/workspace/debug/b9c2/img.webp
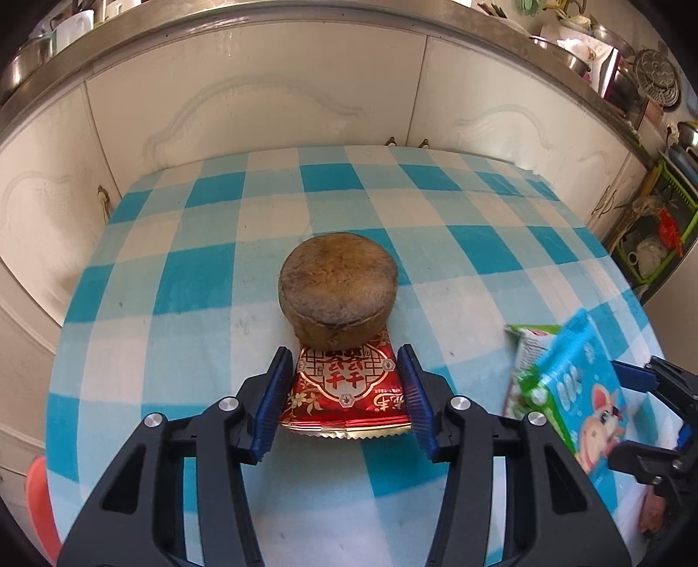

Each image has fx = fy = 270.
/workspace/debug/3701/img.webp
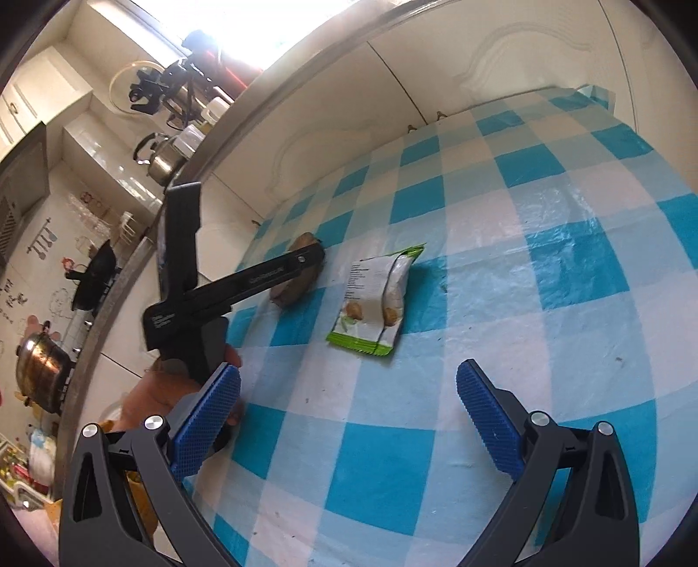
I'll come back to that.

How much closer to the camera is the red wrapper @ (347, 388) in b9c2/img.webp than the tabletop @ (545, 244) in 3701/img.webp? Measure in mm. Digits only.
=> 32
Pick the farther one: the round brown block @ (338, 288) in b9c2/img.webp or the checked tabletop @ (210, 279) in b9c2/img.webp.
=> checked tabletop
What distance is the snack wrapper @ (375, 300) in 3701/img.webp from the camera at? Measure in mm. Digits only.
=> 173
